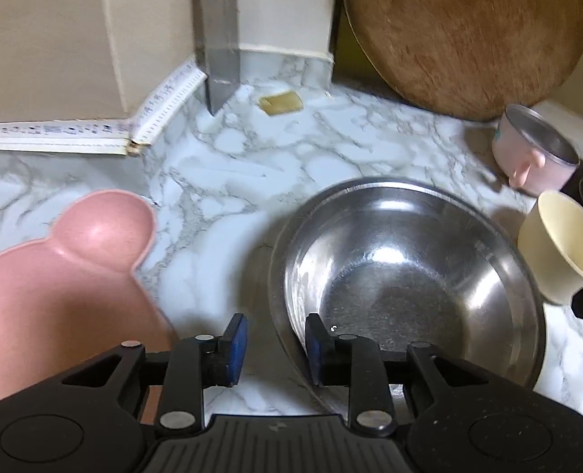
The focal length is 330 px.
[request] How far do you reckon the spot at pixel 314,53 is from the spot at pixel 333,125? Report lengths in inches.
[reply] 4.6 in.
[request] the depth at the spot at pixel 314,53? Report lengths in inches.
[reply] 16.2 in.
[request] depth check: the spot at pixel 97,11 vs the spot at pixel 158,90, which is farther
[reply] The spot at pixel 158,90.
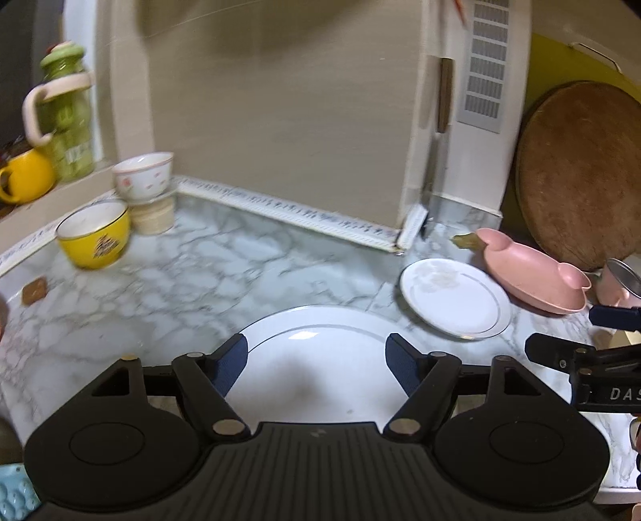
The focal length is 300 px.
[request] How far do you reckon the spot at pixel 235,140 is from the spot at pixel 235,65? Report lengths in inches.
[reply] 4.6 in.
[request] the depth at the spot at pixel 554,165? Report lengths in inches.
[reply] 15.2 in.
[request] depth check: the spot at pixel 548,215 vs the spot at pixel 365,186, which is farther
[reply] The spot at pixel 548,215.
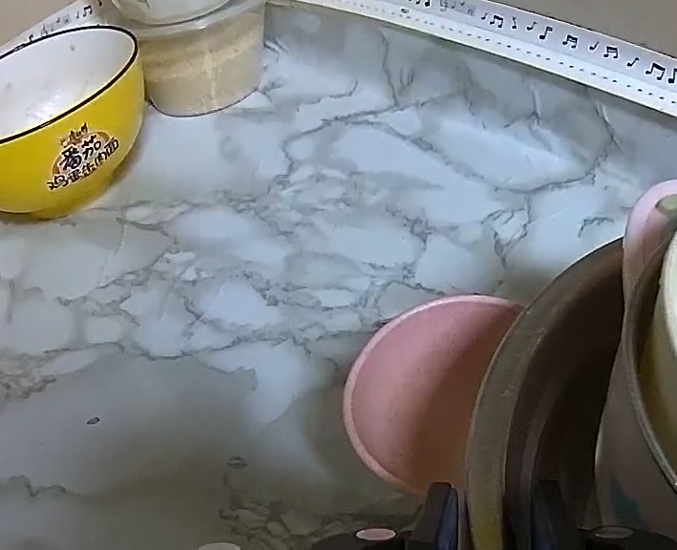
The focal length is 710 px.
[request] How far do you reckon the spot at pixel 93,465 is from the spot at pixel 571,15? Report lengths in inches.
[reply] 12.7 in.
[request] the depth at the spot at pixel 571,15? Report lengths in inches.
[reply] 13.9 in.
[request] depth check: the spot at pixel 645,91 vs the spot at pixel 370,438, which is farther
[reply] The spot at pixel 645,91.
